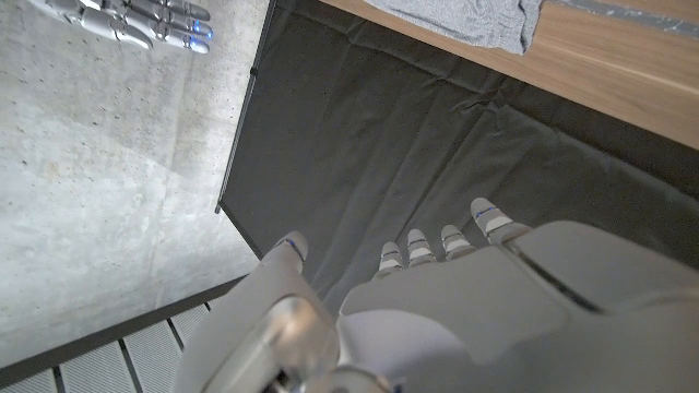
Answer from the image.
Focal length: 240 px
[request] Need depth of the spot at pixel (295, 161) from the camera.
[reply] 80.7 centimetres
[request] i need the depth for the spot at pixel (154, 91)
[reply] 82.3 centimetres
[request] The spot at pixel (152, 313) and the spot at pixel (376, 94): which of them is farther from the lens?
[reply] The spot at pixel (152, 313)
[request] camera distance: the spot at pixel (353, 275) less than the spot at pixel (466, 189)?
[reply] No
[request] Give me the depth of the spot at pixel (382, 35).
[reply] 61.3 centimetres
